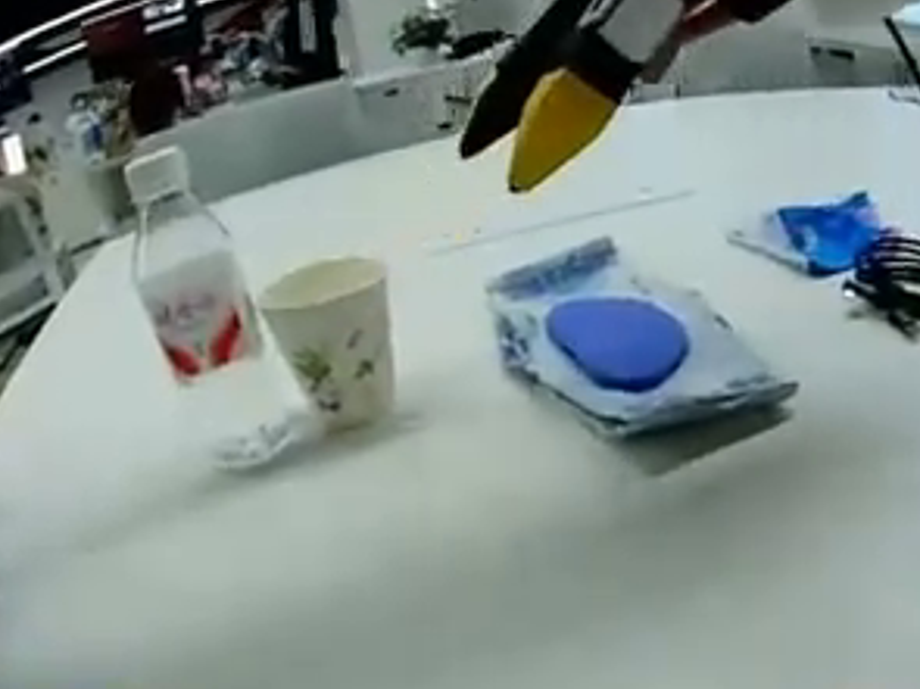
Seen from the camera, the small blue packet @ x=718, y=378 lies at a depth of 35 centimeters.
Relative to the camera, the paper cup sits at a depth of 32 centimeters.
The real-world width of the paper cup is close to 6 centimeters.
